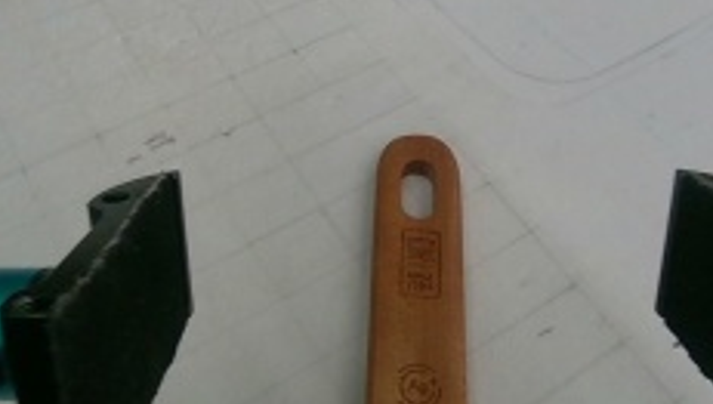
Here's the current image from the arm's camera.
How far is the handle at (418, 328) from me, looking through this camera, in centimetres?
I'd estimate 17.1 cm.
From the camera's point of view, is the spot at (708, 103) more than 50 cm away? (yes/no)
no
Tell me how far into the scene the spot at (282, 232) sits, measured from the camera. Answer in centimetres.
Approximately 19.3 cm.
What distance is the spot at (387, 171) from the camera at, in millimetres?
Close to 198 mm.
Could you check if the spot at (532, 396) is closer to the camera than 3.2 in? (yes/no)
no
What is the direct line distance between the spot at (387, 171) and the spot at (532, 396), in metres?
About 0.074 m, straight-line.
